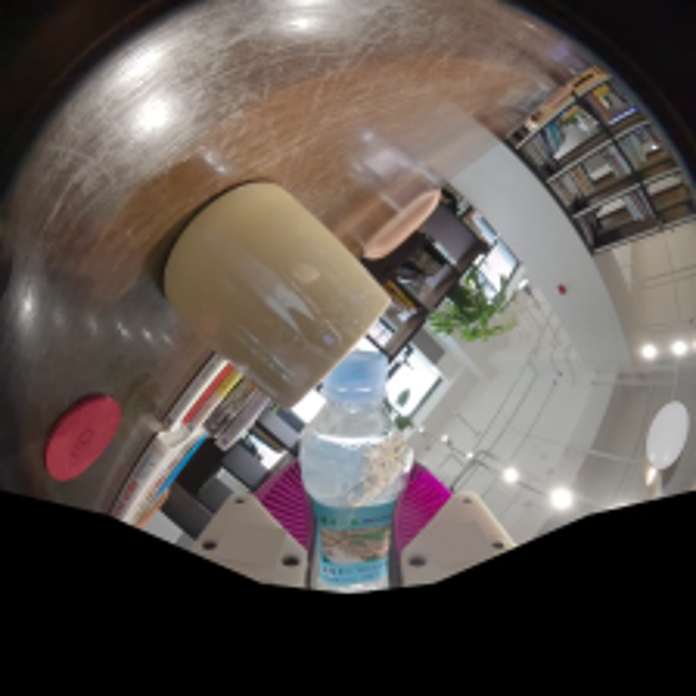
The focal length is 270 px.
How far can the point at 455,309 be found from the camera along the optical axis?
1.781 meters

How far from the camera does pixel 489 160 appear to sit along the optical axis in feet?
5.819

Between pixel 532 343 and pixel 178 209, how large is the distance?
6.522m

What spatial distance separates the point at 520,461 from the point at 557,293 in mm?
2568

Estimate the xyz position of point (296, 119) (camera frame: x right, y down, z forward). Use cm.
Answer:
(-2.3, -10.2, 8.7)

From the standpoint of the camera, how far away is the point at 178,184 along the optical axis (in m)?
0.070

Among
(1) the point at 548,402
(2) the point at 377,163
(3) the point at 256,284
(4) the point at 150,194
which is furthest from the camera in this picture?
(1) the point at 548,402

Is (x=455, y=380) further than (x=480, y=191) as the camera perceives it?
Yes

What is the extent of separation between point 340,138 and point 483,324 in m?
1.902

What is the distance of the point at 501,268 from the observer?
6.582 m

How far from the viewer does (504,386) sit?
5.038 m

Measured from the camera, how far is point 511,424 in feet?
13.682

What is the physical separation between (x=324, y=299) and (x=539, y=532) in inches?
143.35

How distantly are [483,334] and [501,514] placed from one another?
296.5 centimetres

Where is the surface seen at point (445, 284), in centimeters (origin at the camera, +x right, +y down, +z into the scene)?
(64.4, -41.8, 169.6)

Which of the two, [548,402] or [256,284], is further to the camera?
[548,402]

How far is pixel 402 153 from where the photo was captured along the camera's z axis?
22.9 centimetres

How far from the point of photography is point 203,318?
4.09 inches

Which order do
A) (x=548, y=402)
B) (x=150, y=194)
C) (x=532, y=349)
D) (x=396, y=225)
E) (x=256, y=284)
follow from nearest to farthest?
1. (x=150, y=194)
2. (x=256, y=284)
3. (x=396, y=225)
4. (x=548, y=402)
5. (x=532, y=349)

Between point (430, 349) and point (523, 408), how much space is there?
2.880 m

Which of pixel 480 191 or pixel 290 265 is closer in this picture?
pixel 290 265

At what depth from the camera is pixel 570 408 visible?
3024mm

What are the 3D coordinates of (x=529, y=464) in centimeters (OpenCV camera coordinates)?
(271.3, 175.9, 310.1)
